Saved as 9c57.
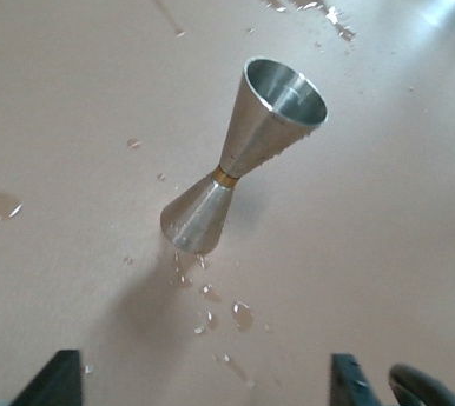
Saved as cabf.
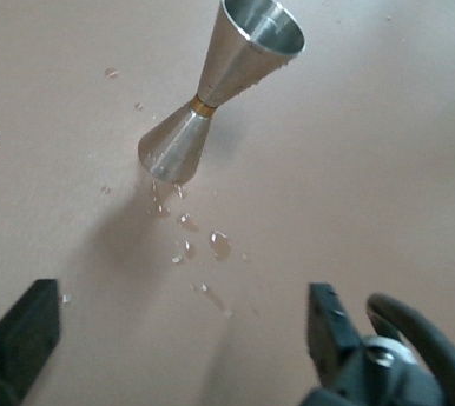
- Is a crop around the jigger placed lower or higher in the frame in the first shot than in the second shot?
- lower
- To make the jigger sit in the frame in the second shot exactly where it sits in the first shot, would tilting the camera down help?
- no
